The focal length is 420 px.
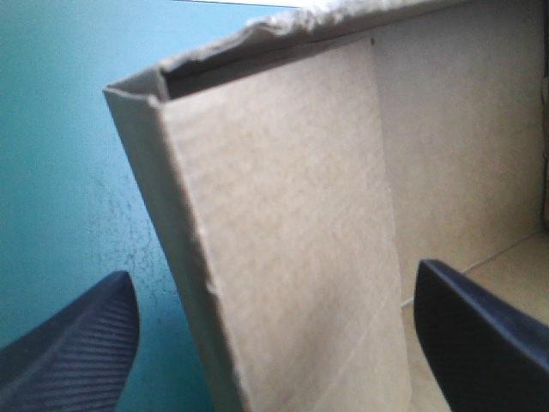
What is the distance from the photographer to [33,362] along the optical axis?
0.244ft

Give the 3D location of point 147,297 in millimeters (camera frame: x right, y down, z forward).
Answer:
(-113, 104, 393)

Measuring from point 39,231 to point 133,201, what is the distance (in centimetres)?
8.6

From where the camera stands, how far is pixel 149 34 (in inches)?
20.20

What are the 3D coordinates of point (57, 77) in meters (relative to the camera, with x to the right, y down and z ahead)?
(-0.228, -0.114, 0.457)

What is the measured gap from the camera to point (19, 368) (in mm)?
73

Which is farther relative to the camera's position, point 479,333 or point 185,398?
point 185,398

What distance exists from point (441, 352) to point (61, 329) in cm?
8.6

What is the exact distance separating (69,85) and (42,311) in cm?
23.4

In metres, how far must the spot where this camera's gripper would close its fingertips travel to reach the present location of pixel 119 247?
0.320

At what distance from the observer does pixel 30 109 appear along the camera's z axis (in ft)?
1.426

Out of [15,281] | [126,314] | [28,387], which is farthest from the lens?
[15,281]

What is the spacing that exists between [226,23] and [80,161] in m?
0.263

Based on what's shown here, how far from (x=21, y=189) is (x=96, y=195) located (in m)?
0.065

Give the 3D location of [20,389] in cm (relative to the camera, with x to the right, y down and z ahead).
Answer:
(-3.9, 3.2, 6.7)

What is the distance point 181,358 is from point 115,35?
364 mm

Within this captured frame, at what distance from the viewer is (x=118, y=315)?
0.346 ft

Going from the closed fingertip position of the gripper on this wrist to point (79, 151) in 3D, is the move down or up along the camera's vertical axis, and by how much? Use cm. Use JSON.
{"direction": "up", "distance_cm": 6.5}

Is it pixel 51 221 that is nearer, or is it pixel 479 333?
pixel 479 333

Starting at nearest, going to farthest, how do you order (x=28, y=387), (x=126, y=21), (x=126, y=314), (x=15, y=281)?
1. (x=28, y=387)
2. (x=126, y=314)
3. (x=15, y=281)
4. (x=126, y=21)

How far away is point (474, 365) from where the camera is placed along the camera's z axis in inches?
3.52

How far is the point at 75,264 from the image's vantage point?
388 millimetres

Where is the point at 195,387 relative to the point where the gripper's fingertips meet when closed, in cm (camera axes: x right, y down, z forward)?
(-6.8, 14.6, 25.5)

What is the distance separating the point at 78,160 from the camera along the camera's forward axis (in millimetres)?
427

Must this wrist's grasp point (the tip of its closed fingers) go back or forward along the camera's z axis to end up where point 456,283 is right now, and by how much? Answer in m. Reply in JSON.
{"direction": "back", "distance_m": 0.021}

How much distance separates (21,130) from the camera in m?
0.423
